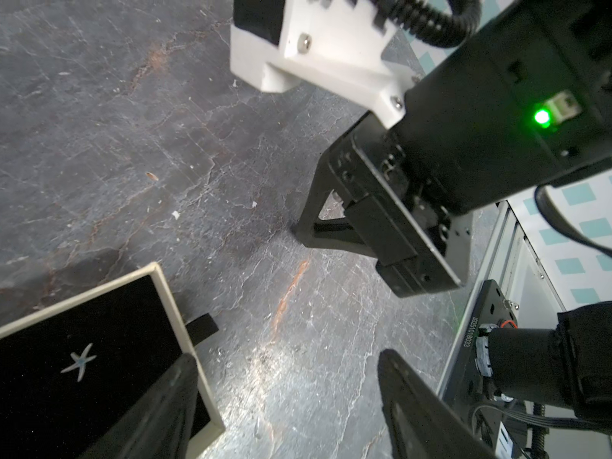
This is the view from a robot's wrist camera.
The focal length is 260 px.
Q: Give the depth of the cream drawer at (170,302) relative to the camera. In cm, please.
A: 11.5 cm
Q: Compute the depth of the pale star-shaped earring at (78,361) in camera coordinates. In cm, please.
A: 9.2 cm
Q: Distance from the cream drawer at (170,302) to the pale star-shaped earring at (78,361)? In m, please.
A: 0.036 m
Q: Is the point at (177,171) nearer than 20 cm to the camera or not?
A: Yes
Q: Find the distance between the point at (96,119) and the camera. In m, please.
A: 0.133 m
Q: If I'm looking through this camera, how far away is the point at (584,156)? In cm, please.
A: 8.4 cm
